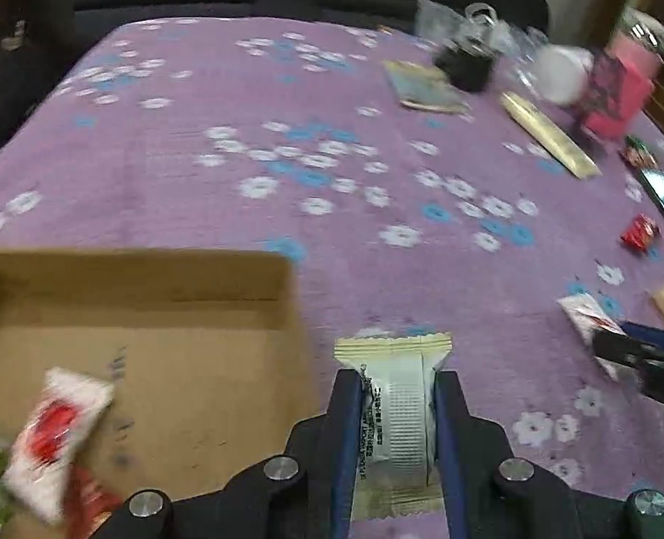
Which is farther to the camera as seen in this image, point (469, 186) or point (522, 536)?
point (469, 186)

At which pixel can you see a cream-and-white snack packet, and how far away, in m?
(397, 407), 0.109 m

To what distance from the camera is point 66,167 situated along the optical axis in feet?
1.021

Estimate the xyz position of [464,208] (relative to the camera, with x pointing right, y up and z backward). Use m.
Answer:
(0.106, 0.050, -0.345)

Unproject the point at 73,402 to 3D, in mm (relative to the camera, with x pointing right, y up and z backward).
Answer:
(-131, -64, -187)

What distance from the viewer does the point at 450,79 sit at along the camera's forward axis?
513 mm

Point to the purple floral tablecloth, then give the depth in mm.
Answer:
(227, 147), 357 mm

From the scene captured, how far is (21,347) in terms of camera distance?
0.209 metres

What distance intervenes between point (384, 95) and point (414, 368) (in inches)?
16.38

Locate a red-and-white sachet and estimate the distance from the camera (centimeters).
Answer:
(57, 425), 17.1 centimeters

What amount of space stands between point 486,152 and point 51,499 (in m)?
0.440

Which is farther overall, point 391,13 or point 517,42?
point 391,13

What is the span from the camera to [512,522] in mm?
66

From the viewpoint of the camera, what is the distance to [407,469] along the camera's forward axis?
107mm

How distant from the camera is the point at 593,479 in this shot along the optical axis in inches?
8.01

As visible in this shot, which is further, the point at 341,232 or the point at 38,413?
the point at 341,232

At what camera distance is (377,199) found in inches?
13.26

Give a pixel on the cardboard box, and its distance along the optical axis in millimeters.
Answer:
[285, 298], 240 millimeters

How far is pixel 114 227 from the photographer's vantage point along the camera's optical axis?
0.280m

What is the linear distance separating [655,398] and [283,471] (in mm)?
196

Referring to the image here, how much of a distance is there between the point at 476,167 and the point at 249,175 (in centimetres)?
20.7
